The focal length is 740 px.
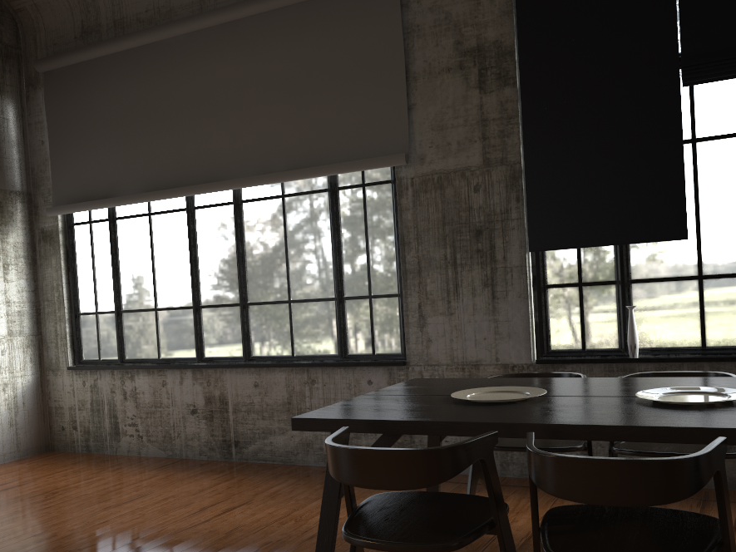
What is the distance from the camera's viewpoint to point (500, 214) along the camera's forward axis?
619 cm

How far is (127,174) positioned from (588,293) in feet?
16.3

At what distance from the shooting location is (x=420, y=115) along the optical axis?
21.4 ft

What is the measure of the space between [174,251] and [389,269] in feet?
8.37

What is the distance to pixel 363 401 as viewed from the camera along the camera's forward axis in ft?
13.9

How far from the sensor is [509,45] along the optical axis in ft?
20.2

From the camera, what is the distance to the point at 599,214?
5846 mm

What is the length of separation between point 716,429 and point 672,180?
3161mm

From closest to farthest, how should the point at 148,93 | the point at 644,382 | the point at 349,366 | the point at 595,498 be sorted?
the point at 595,498 → the point at 644,382 → the point at 349,366 → the point at 148,93

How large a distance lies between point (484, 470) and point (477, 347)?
10.6 feet

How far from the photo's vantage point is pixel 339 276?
6.98 meters

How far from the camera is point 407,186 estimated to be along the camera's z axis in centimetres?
657

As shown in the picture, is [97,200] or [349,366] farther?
[97,200]

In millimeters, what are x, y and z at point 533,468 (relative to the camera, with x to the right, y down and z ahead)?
(627, 729, 2751)

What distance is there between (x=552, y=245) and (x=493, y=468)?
3.23 m

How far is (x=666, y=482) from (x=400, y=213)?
437 centimetres

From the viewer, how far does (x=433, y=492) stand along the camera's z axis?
11.9 feet

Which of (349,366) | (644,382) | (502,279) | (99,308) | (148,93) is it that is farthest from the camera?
(99,308)

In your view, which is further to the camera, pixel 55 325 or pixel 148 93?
pixel 55 325

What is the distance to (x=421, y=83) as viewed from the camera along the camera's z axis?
21.4 ft

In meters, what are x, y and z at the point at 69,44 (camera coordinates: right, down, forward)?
(-3.34, -2.59, 8.44)

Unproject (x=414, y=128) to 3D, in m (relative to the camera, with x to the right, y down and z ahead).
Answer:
(0.41, -1.29, 6.54)
